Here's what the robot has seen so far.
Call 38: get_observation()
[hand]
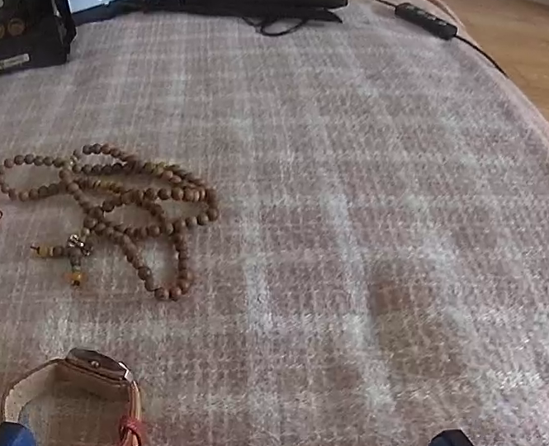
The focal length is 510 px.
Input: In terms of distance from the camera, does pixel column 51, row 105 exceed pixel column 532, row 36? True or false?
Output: false
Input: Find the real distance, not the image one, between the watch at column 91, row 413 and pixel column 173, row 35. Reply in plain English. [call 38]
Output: Straight-line distance, the watch at column 91, row 413 to pixel column 173, row 35: 37.3 cm.
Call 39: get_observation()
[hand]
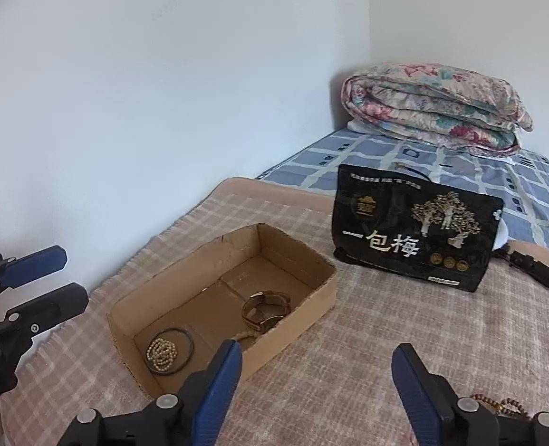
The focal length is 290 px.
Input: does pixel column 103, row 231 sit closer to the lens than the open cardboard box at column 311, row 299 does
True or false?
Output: false
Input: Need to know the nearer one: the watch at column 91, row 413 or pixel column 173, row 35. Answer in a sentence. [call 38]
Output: Of pixel column 173, row 35 and the watch at column 91, row 413, the one nearer the lens is the watch at column 91, row 413.
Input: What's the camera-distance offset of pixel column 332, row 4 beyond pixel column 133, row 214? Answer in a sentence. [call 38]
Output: The depth offset of pixel column 332, row 4 relative to pixel column 133, row 214 is 19.4 cm.
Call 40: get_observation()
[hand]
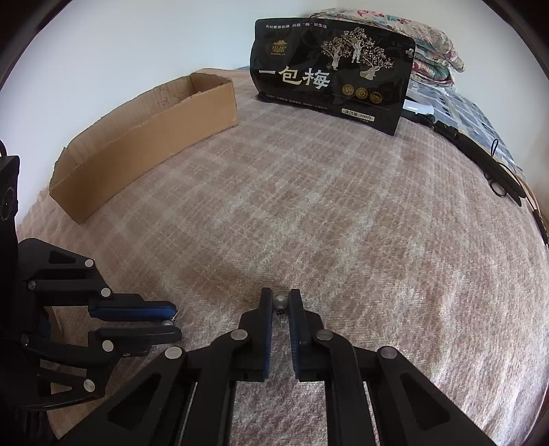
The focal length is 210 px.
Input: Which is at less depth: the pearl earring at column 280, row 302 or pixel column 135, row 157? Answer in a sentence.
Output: For the pearl earring at column 280, row 302 versus pixel column 135, row 157, closer to the camera is the pearl earring at column 280, row 302.
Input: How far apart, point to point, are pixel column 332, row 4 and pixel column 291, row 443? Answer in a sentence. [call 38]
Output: The actual distance between pixel column 332, row 4 and pixel column 291, row 443 is close to 41.8 cm.
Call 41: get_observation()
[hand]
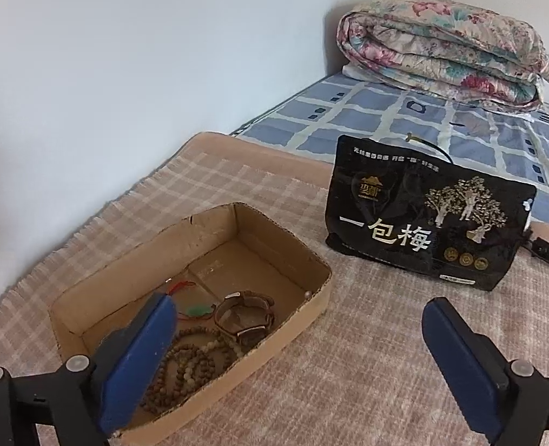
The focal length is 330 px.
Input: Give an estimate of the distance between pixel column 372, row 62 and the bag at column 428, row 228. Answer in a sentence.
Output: The 3D distance between pixel column 372, row 62 and the bag at column 428, row 228 comes to 82.3 cm.
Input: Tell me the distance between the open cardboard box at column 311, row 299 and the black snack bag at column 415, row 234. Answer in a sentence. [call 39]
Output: Taking depth into account, the open cardboard box at column 311, row 299 and the black snack bag at column 415, row 234 are 18.1 cm apart.
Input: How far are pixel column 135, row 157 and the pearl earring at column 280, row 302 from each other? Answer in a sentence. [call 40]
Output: The distance of pixel column 135, row 157 from the pearl earring at column 280, row 302 is about 21.0 cm.
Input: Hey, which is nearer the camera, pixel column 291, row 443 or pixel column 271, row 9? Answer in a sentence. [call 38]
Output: Of pixel column 291, row 443 and pixel column 271, row 9, the one in front from the camera's view is pixel column 291, row 443.
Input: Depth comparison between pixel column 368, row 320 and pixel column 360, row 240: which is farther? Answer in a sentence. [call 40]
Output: As for pixel column 368, row 320 and pixel column 360, row 240, the farther away is pixel column 360, row 240.
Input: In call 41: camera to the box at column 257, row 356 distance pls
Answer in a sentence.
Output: Measured from the camera, the box at column 257, row 356 is 27.2 cm away.
